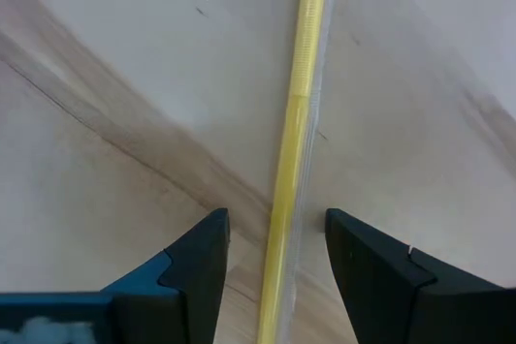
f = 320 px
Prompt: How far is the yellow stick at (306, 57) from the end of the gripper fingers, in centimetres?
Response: 5.5 centimetres

